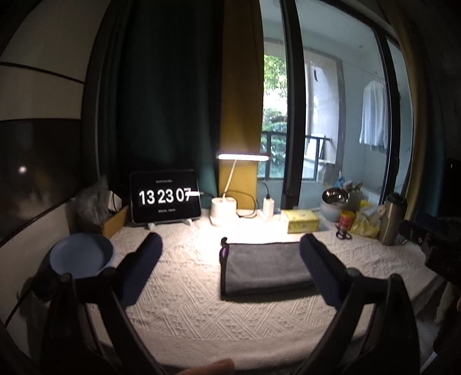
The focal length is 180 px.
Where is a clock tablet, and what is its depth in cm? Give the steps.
Pixel: (165, 196)
Endpoints: (163, 170), (166, 222)
Span in the image = sqrt((166 - 163)**2 + (222 - 170)**2) = 52 px
Real span ~ 18.3 cm
Distance = focal length * real span / span in the image = 180 * 18.3 / 52 = 63.3 cm
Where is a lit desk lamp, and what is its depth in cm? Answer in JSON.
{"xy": [225, 206], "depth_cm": 62.9}
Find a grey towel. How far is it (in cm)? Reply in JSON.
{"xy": [266, 267], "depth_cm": 38.6}
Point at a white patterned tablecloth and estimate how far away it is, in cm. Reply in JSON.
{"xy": [187, 303], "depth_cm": 28.0}
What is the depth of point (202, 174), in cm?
64.9
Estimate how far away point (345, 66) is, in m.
1.728
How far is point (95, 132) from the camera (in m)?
0.477
